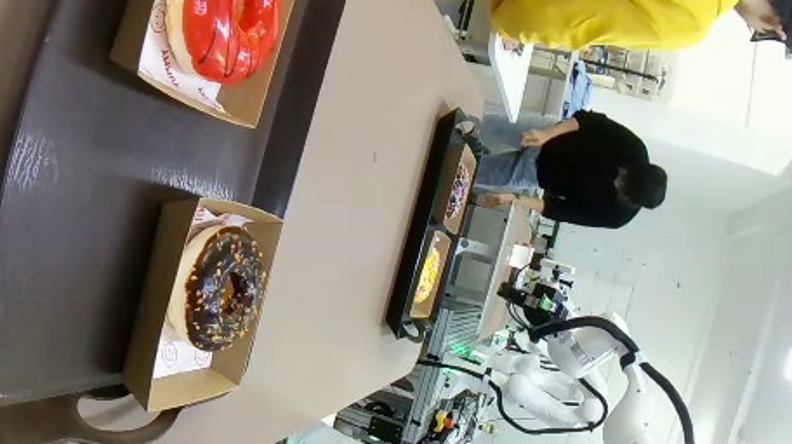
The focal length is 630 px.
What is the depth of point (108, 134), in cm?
33.2
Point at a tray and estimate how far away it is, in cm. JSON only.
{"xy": [410, 321], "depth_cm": 107.7}
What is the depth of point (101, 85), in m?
0.315
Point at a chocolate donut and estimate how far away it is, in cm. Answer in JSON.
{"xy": [221, 274], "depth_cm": 43.4}
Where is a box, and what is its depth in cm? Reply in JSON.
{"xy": [139, 49], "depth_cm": 29.4}
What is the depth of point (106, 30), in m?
0.303
